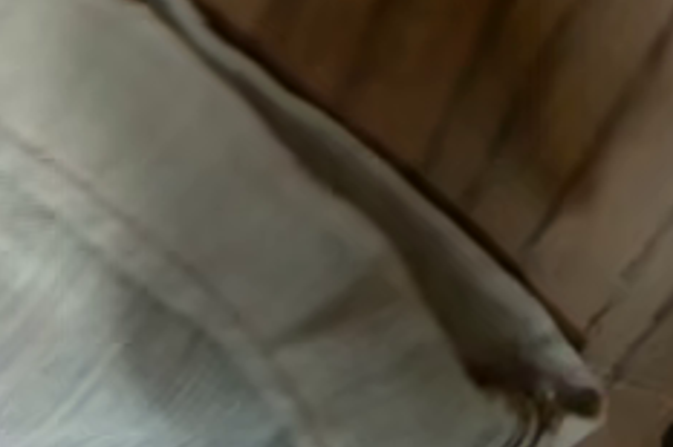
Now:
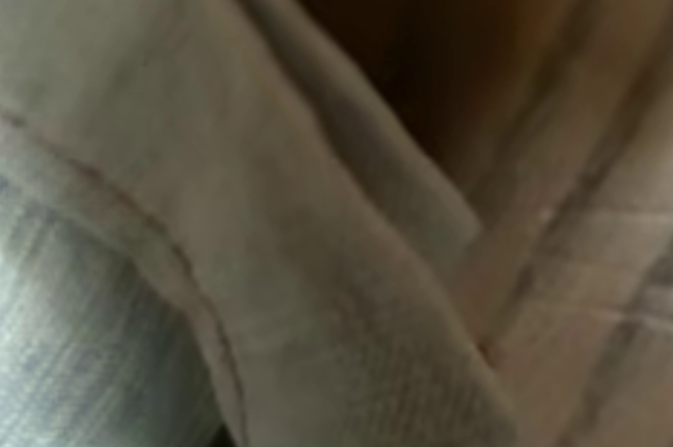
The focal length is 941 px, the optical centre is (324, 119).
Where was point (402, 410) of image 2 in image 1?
moved
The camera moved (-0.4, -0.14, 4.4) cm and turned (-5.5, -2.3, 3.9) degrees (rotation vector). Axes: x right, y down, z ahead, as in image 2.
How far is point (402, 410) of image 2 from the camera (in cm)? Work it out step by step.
Match in image 1: it moved, so can't triangulate
Estimated depth ≈ 7.3 cm
